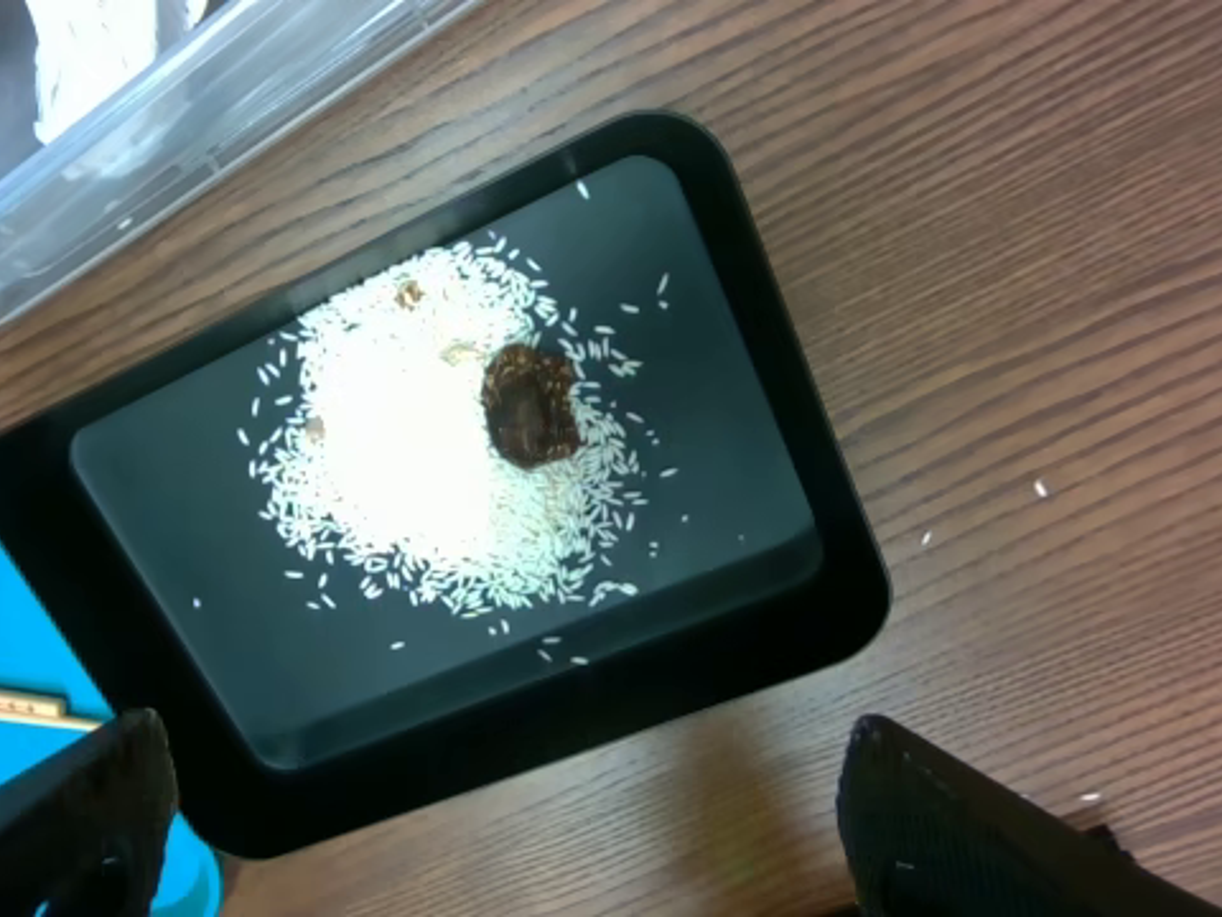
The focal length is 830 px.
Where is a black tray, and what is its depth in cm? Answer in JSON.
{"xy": [324, 737], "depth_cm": 34.7}
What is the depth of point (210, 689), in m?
0.343
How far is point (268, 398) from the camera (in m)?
0.304
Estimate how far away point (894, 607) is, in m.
0.310
